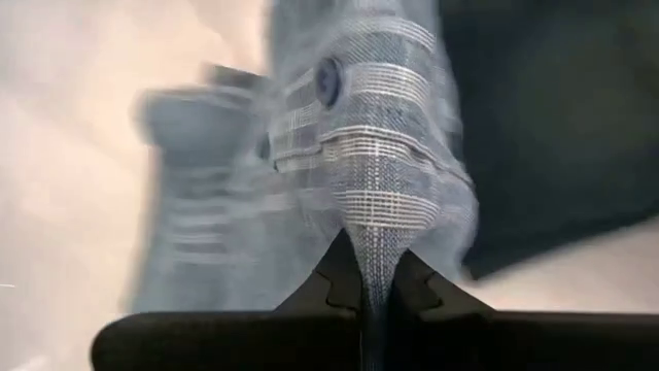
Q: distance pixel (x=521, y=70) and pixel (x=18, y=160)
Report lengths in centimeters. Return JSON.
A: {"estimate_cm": 46.9}
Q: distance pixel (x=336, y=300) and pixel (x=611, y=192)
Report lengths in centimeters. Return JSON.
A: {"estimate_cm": 28.4}
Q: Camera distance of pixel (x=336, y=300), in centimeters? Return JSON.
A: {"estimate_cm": 6.1}
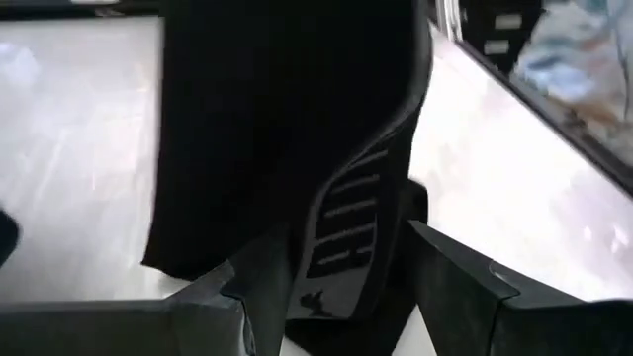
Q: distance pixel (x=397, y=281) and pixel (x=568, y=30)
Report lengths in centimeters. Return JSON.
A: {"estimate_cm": 251.4}
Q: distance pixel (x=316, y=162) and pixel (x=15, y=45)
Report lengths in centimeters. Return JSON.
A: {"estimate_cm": 42.2}
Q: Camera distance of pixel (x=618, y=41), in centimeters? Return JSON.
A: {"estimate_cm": 171.4}
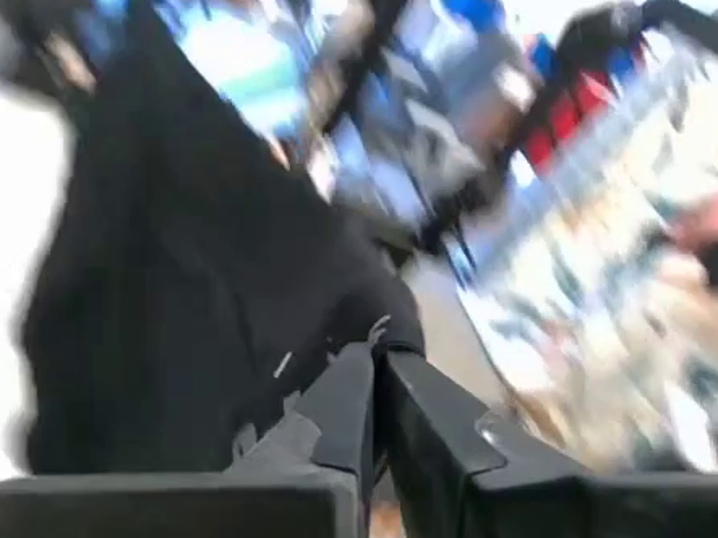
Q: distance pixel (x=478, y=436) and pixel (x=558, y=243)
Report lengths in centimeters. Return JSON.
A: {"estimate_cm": 261.8}
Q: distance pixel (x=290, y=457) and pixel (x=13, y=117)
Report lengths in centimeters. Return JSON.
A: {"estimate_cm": 69.9}
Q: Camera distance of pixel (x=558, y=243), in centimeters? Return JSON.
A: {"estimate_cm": 251.7}
